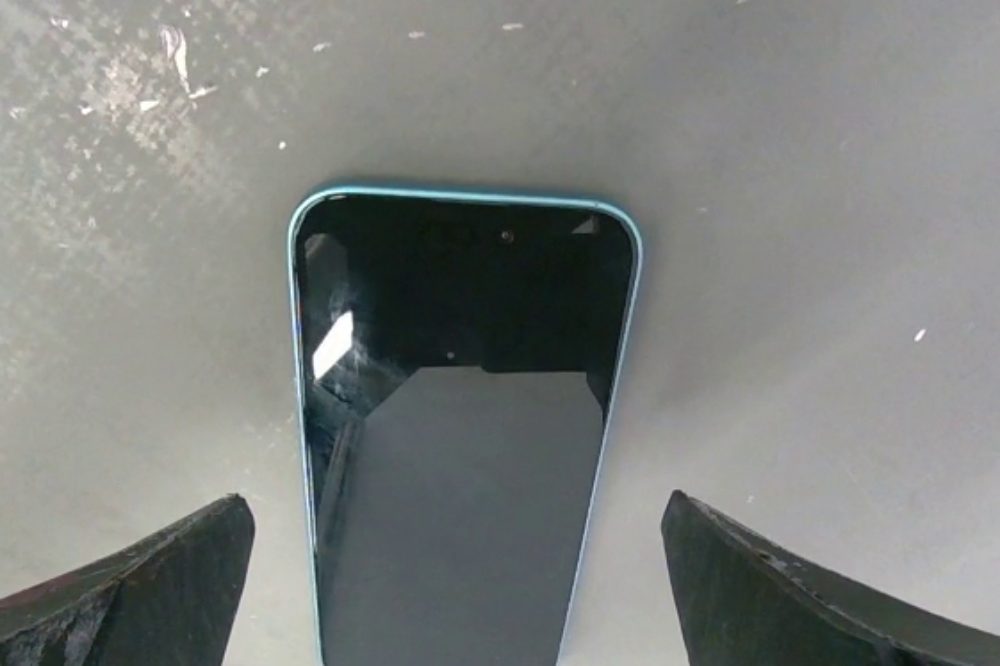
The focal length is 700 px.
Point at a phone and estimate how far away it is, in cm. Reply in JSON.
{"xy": [460, 317], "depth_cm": 15.4}
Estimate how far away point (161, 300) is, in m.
0.151
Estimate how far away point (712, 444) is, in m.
0.179
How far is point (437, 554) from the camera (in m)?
0.192
